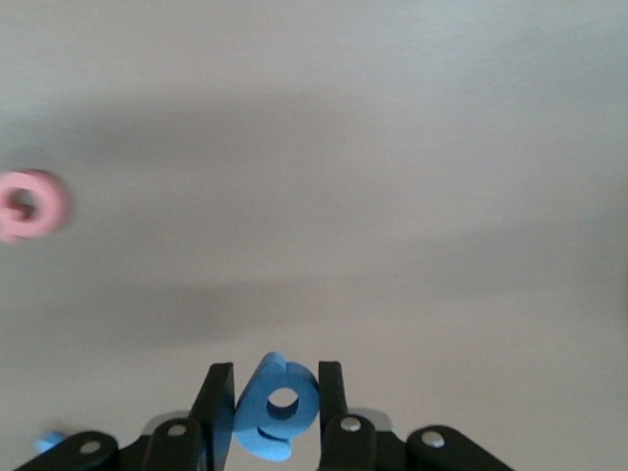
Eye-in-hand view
### Tell me the width of the blue letter seen at (x=275, y=407) in the real world. Roughly is fine.
1 inch

### i need the depth for the blue letter seen at (x=275, y=407)
Roughly is fine.
6 inches

